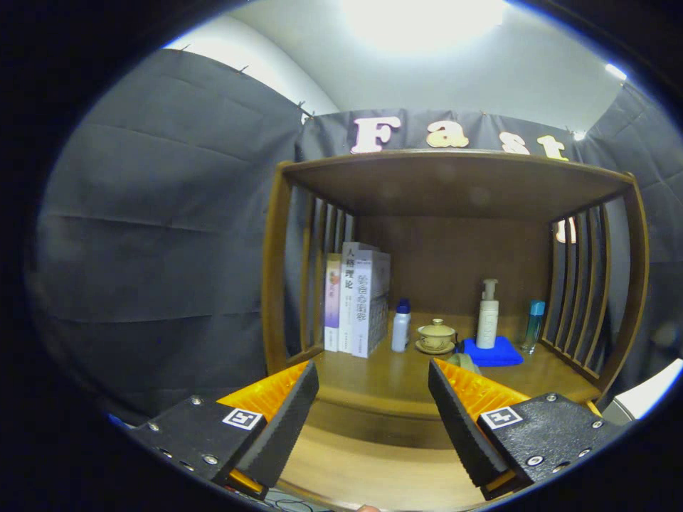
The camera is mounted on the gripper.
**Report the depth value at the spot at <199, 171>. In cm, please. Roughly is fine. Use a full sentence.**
The z-distance from the camera to the spot at <199, 171> is 76 cm.

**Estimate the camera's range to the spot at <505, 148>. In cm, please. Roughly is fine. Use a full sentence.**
In this image, the depth of the spot at <505, 148> is roughly 90 cm.

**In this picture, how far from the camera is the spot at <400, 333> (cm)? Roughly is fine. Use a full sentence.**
The z-distance from the camera to the spot at <400, 333> is 45 cm.

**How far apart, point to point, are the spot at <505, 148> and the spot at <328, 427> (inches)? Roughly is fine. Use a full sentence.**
The real-world distance between the spot at <505, 148> and the spot at <328, 427> is approximately 58 in.

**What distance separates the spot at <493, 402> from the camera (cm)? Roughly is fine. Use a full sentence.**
The spot at <493, 402> is at a depth of 7 cm.

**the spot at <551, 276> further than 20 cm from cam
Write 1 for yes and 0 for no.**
1

